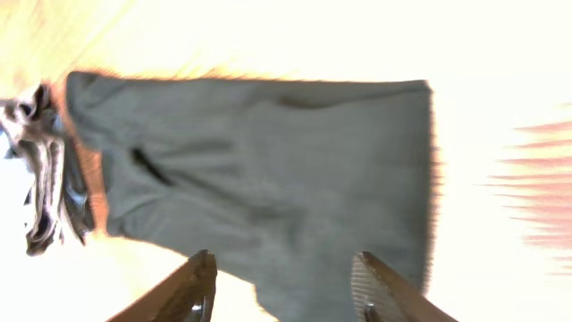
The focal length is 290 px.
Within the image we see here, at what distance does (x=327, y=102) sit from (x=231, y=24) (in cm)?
11.5

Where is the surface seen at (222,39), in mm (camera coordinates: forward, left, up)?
(262, 55, 109)

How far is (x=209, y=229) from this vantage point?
34.0cm

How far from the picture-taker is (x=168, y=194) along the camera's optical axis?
35.4cm

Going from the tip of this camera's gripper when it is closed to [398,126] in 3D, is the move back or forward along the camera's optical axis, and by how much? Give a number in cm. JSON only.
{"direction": "forward", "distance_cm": 9.8}

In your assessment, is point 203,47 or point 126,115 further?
point 126,115

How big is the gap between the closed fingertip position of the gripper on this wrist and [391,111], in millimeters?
139

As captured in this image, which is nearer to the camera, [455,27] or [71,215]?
[455,27]

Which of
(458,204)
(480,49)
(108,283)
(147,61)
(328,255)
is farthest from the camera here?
(108,283)

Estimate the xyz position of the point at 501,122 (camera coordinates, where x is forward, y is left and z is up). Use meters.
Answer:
(0.160, -0.122, 0.021)

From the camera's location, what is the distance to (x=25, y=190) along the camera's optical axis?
48.9 cm

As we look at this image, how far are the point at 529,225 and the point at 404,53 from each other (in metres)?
0.123

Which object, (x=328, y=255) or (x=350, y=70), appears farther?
(x=328, y=255)

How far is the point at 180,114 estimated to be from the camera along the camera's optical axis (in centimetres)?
32.1

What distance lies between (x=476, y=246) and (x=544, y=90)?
0.097 metres

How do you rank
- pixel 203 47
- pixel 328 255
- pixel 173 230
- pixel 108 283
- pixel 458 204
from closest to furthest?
pixel 458 204
pixel 328 255
pixel 203 47
pixel 173 230
pixel 108 283

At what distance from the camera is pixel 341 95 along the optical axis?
21.0 centimetres

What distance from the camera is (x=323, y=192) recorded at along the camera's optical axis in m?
0.238

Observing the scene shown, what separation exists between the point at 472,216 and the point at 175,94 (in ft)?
0.965

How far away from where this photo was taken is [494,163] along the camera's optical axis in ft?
0.545

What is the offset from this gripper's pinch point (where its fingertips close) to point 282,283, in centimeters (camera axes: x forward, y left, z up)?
(18.4, 0.0, -8.4)

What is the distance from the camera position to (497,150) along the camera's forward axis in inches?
6.45

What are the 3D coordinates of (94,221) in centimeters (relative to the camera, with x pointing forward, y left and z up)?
(54.7, 36.0, -11.7)

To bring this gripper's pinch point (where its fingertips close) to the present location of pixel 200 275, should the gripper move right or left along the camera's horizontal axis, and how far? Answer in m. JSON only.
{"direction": "left", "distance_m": 0.021}

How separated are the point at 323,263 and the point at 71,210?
0.501 metres

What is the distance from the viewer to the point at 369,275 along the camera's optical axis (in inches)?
2.90

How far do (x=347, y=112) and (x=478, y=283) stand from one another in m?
0.141
